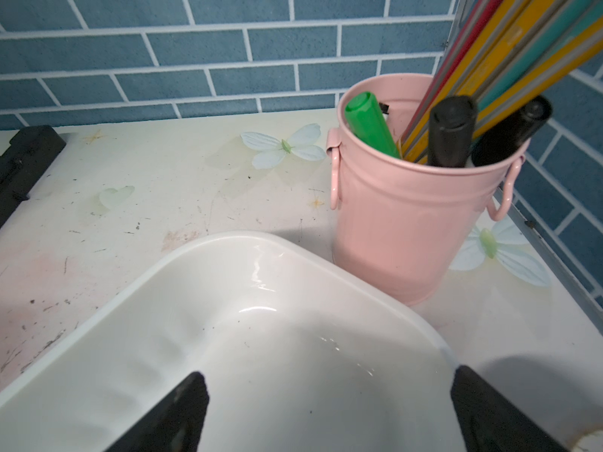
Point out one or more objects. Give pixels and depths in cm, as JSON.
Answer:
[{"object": "white bowl", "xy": [232, 242], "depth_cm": 16.0}]

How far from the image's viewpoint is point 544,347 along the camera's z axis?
6.17 inches

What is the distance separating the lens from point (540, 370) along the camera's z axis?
0.149 metres

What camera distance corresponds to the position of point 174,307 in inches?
6.56

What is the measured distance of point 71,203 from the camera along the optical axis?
280mm

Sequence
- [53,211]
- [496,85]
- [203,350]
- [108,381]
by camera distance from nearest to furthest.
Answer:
[496,85], [108,381], [203,350], [53,211]

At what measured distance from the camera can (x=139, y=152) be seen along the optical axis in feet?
1.098

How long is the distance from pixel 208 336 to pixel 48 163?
31.1cm

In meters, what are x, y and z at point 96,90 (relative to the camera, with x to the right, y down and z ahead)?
(-0.288, -0.179, 0.393)

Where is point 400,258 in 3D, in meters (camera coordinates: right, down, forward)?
(0.056, 0.017, 0.138)

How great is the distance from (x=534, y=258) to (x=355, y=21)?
13.58 inches

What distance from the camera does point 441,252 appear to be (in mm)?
137

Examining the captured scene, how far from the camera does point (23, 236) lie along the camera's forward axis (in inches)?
10.02

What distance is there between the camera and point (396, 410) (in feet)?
0.453

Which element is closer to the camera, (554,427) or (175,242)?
(554,427)

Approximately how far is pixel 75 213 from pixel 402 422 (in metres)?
0.329

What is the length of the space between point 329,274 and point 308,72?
341 millimetres

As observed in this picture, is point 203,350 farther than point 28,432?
Yes
